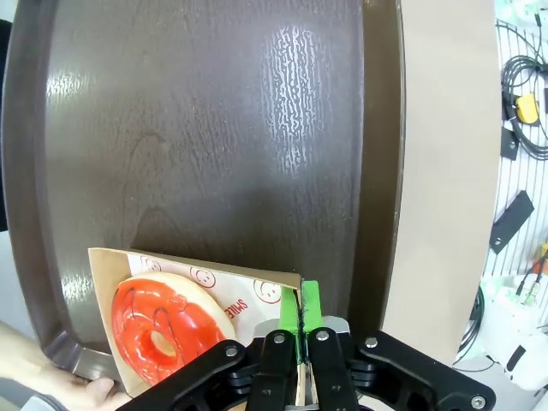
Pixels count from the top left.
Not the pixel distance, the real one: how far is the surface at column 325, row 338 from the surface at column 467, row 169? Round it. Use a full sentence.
The surface at column 325, row 338 and the surface at column 467, row 169 sit about 42 centimeters from each other.

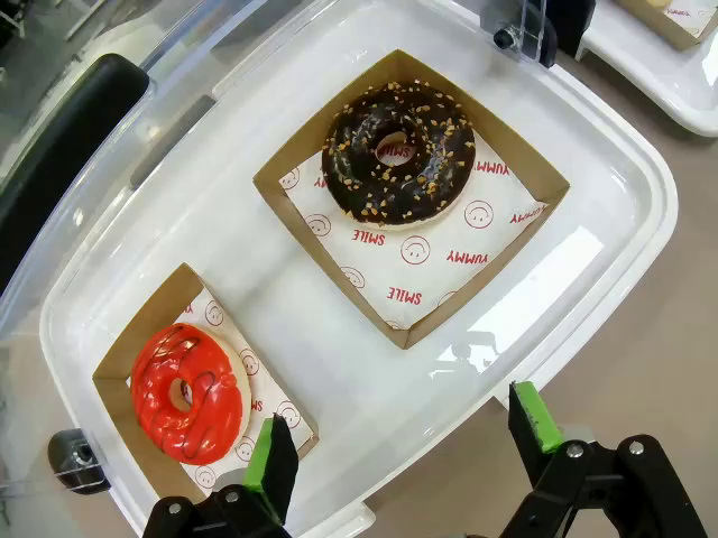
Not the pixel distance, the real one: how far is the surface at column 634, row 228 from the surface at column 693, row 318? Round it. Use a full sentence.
The surface at column 634, row 228 and the surface at column 693, row 318 sit about 8 centimeters from each other.

